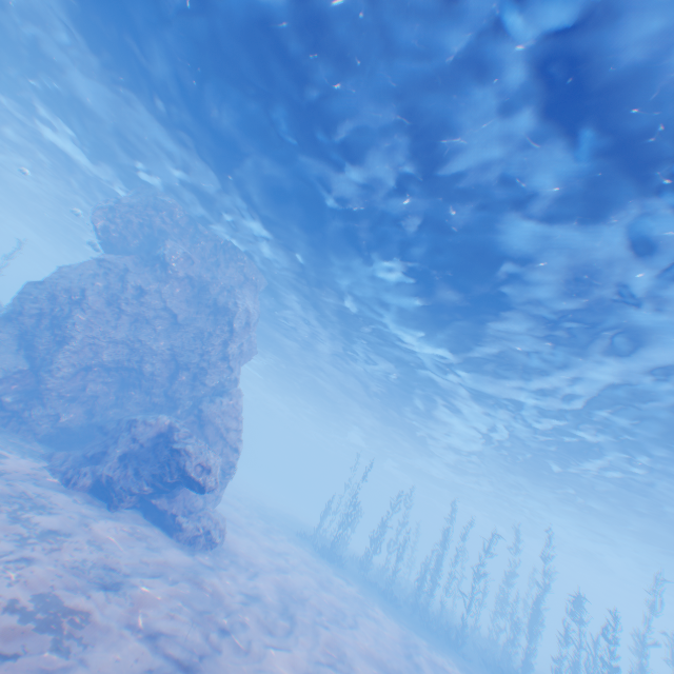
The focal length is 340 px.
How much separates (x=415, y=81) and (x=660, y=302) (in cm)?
942

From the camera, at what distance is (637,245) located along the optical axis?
894 cm

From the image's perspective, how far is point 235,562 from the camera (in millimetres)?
12594

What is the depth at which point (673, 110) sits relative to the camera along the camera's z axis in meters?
6.55

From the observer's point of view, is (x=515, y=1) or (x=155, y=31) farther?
(x=155, y=31)

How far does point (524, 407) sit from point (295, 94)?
60.9 ft

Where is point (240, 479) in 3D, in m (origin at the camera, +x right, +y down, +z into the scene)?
(-12.30, 18.22, 43.03)

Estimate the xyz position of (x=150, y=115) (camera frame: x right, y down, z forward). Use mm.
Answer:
(-7705, -9137, 13891)

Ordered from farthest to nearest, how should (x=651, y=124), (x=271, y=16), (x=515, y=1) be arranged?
(x=271, y=16)
(x=651, y=124)
(x=515, y=1)

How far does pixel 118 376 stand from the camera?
15.6 metres

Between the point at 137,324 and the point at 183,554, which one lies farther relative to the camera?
the point at 137,324

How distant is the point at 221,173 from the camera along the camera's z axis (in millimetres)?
14766

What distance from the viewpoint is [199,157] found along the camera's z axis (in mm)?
14594

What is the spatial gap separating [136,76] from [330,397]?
31956 mm

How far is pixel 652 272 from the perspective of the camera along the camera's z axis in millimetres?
9328

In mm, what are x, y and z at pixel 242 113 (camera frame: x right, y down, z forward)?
(-3230, -7668, 11547)

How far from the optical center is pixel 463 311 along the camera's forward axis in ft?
47.9

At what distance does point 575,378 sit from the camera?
14750 mm

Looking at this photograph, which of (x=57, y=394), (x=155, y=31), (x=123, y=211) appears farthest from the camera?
(x=123, y=211)

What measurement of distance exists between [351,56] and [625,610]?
336ft

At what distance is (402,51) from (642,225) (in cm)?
731

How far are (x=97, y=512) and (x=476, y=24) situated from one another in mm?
15736

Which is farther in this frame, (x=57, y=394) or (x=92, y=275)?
(x=92, y=275)
